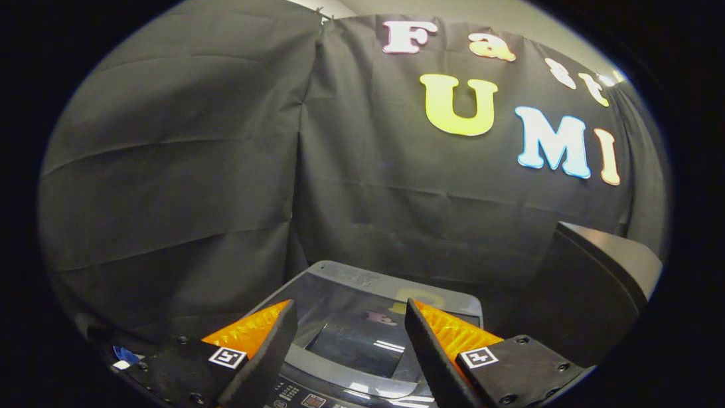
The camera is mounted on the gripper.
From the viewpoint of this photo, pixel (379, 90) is 57 cm away.
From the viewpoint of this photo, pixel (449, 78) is 52 cm away.
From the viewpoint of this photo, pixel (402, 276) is 61 cm away.
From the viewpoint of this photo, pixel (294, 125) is 61 cm away.
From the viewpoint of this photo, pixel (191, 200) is 47 cm away.
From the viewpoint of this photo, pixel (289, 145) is 62 cm away.
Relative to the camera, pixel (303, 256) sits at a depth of 68 cm.
